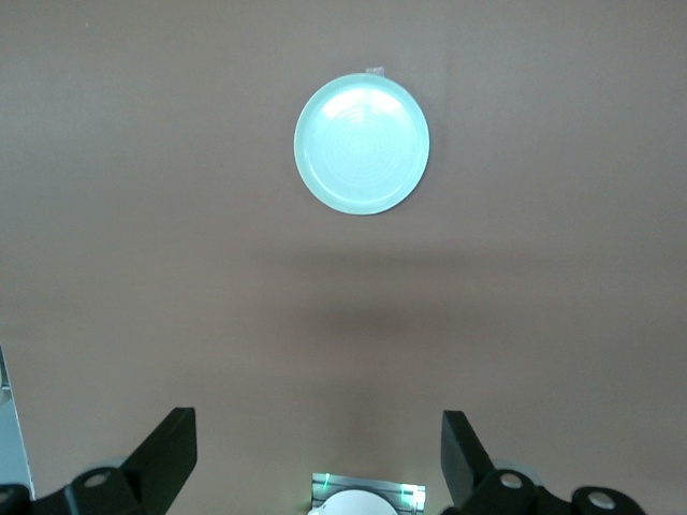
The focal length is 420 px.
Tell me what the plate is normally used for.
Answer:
Holding or serving food
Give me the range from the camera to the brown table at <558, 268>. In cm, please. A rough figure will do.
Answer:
59
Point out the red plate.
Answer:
The plate is pale turquoise, not red.
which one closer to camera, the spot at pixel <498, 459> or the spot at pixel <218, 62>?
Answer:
spot at pixel <218, 62>
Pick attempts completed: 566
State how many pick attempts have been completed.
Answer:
566 pick attempts have been completed.
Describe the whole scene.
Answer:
A pale turquoise plate sits on a plain brownish surface, with a small whitish piece showing at its upper edge. Two black gripper fingers reach in from the bottom, with a white rounded object between them. Part of a pale blue object shows at the left edge.
